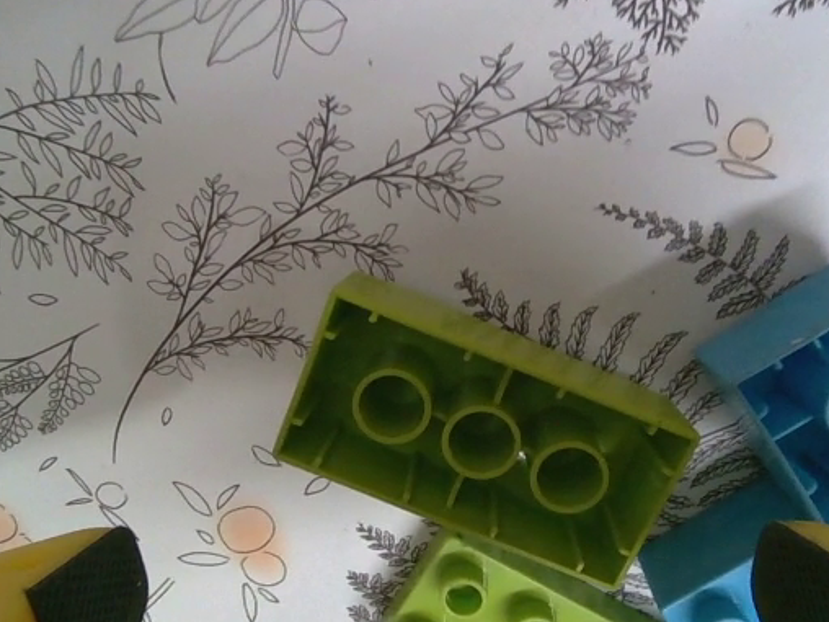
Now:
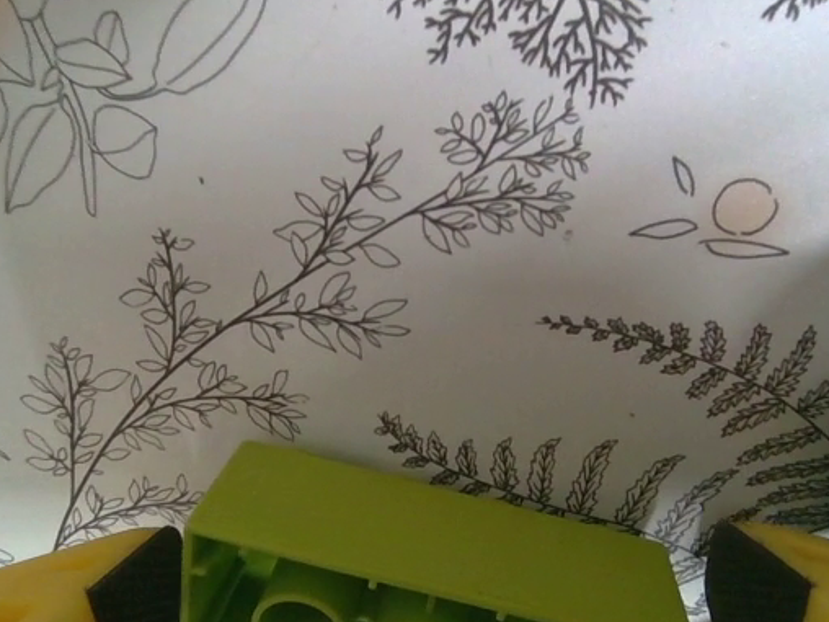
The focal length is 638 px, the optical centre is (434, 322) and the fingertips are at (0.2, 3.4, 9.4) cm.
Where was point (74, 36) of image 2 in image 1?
out of view
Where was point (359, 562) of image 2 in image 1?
[457, 341]
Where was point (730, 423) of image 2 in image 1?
[723, 308]
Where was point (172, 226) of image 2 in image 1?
[337, 94]
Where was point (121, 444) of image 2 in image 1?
[237, 276]
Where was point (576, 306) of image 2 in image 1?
[625, 198]
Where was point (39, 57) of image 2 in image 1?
out of view
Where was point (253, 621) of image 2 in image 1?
[356, 393]
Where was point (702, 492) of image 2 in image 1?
[697, 366]
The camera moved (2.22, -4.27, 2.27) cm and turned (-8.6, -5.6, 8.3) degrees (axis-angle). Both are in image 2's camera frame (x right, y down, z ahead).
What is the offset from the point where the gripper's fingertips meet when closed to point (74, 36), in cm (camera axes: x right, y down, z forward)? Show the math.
In image 1: out of view, so can't triangulate
Depth by eye ≈ 7.8 cm
Right of the camera = (x − centre x) × depth / focal length = (74 − 434) × 7.8 / 638 = -4.4 cm
Down from the camera = (y − centre y) × depth / focal length = (36 − 322) × 7.8 / 638 = -3.5 cm
From the fingertips = (right, down, depth) − fingertips = (-4.4, -3.5, 7.8) − (0.2, 3.4, 9.4) = (-4.6, -6.9, -1.6) cm
Would the fingertips close on that exact spot? no
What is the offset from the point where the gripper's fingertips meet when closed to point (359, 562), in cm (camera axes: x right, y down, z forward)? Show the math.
In image 1: (457, 341)
Lens distortion: small
With the camera's turn undone = (457, 341) rotated by (8.6, 5.6, -8.3) degrees = (516, 237)
Disparity in y = 237 − 562 = -325 px
Pixels from centre = 237 − 322 = -85 px
Depth = (focal length × move down − pixels from centre × move ahead) / disparity = (638 × (-4.27) − (-85) × 2.27) / (-325) = (-2724.26 − (-192.95)) / (-325) = -2531.31 / (-325) = 7.8 cm
Right of the camera = (x − centre x) × depth / focal length = (359 − 434) × 7.8 / 638 = -0.9 cm
Down from the camera = (y − centre y) × depth / focal length = (562 − 322) × 7.8 / 638 = 2.9 cm
From the fingertips = (right, down, depth) − fingertips = (-0.9, 2.9, 7.8) − (0.2, 3.4, 9.4) = (-1.1, -0.5, -1.6) cm
Would the fingertips close on that exact spot? maybe
